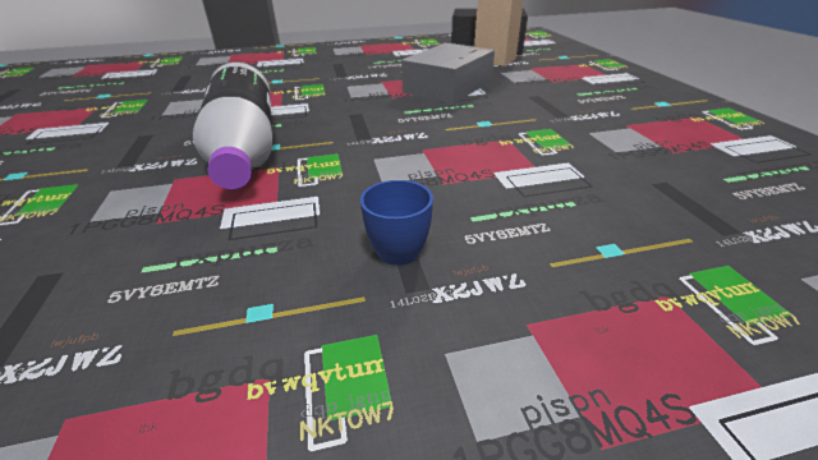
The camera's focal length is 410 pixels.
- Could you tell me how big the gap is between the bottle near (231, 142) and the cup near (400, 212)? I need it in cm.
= 10.8
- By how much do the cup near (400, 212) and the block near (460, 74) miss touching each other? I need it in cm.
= 27.0
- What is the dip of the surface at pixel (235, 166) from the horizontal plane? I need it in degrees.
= 90
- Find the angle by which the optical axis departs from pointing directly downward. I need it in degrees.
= 53
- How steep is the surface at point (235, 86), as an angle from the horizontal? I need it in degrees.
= 12
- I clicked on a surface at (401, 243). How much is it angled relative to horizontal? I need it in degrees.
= 81
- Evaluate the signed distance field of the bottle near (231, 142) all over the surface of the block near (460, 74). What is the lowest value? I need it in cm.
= 16.7
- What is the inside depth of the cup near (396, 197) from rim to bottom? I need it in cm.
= 4.1
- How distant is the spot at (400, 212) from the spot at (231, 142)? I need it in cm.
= 14.9
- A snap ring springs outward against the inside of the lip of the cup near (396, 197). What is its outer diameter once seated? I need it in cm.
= 4.1
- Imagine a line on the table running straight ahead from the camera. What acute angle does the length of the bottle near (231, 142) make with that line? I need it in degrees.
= 15
